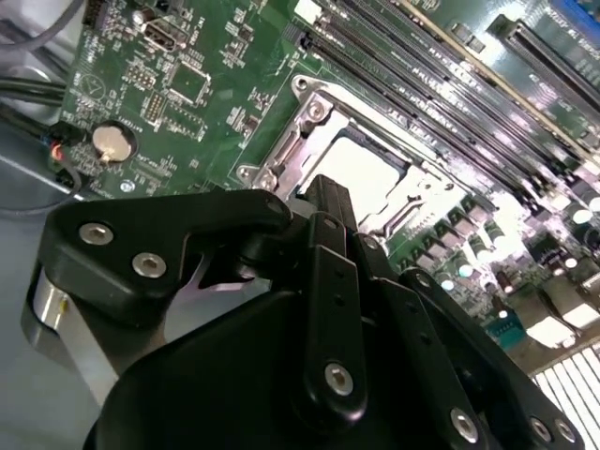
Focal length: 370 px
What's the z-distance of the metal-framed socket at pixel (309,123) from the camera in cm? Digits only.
18.0
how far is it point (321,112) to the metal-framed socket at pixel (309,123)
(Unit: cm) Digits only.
0.9
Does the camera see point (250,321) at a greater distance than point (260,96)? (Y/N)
N.
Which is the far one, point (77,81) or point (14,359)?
point (77,81)
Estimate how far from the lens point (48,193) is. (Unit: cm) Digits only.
20.2
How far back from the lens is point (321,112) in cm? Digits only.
17.4
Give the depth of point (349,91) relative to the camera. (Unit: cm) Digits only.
17.3
